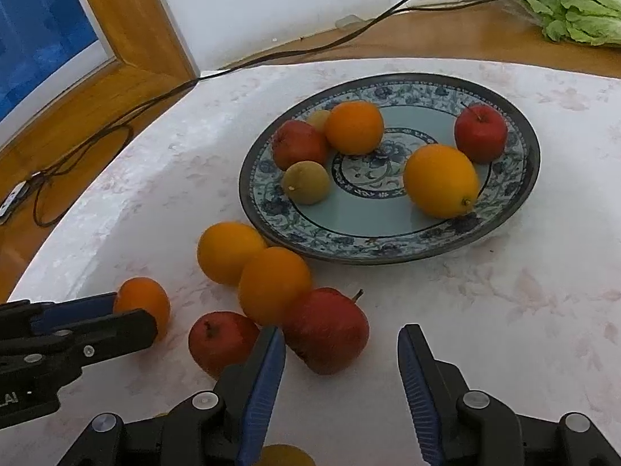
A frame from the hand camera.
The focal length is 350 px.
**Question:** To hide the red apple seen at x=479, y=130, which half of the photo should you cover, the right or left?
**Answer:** right

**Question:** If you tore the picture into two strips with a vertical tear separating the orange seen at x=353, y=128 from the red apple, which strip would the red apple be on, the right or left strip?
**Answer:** right

